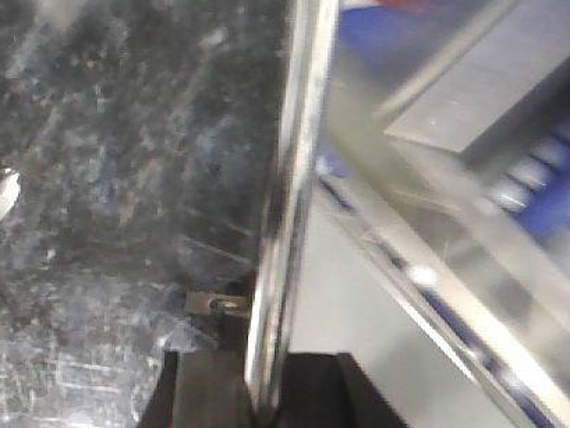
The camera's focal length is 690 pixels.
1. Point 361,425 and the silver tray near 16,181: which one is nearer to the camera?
point 361,425
